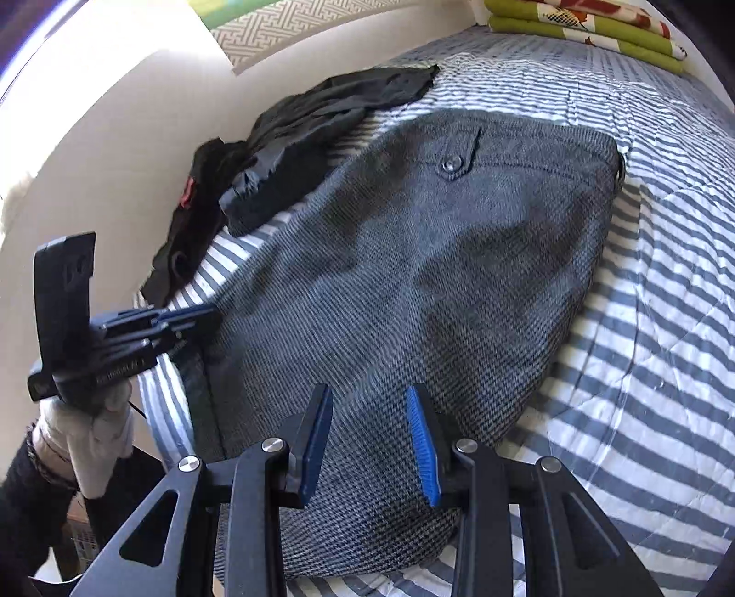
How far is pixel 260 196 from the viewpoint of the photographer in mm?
292

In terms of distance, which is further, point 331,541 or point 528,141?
point 528,141

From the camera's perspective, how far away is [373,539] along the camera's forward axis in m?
0.098

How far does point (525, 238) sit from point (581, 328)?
0.064 m

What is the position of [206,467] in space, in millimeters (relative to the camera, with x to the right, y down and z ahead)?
(-47, 44, 63)

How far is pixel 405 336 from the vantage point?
152 millimetres

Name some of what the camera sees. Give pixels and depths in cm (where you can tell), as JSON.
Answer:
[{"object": "striped bedspread", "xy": [643, 321]}, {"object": "buttoned back pocket", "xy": [453, 163], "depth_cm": 19.4}]

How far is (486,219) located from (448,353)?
0.090 m

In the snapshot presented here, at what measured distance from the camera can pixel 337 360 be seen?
17.0 cm

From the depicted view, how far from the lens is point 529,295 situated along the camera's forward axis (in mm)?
139

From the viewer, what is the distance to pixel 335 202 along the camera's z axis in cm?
21.5

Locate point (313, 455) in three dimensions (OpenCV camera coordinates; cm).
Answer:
(-1.6, 4.1, 7.5)

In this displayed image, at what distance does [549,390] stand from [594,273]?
0.087 metres

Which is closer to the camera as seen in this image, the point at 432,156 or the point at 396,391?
the point at 396,391

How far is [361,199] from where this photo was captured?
0.712 feet

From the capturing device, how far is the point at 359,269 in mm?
198

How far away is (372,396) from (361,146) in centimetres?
32.7

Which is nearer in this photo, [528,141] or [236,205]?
[528,141]
